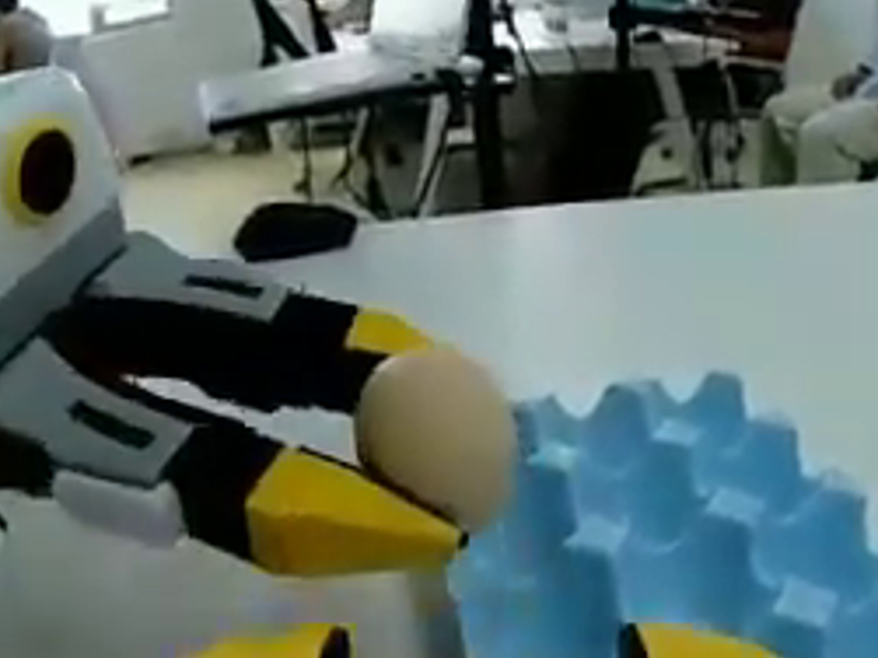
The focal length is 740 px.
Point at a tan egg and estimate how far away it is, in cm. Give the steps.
Pixel: (435, 425)
Endpoints: (370, 388), (512, 470)
Apparent size = sqrt((512 - 370)^2 + (470 - 388)^2) = 164 px
True size: about 3.9 cm
Depth = focal length * true size / apparent size = 740 * 3.9 / 164 = 17.6 cm
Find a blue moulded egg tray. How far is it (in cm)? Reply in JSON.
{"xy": [659, 505], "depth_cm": 25.2}
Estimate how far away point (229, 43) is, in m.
4.247
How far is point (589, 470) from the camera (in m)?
0.262
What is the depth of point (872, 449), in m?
0.307
